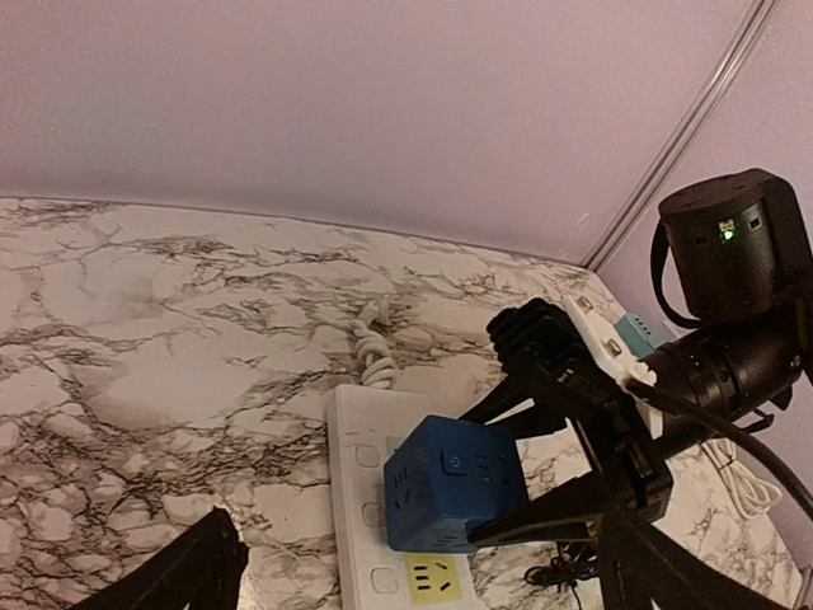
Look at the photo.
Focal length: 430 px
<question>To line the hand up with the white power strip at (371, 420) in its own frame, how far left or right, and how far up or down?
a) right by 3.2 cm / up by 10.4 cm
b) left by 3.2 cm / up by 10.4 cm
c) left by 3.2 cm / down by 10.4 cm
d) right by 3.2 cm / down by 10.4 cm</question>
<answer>c</answer>
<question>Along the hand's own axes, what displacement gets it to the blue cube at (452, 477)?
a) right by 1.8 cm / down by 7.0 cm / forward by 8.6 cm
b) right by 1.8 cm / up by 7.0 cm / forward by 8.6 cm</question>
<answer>a</answer>
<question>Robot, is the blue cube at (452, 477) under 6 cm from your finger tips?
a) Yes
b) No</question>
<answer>b</answer>
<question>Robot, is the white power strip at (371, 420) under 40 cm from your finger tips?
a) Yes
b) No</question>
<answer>a</answer>
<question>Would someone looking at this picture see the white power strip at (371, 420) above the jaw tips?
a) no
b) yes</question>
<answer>b</answer>
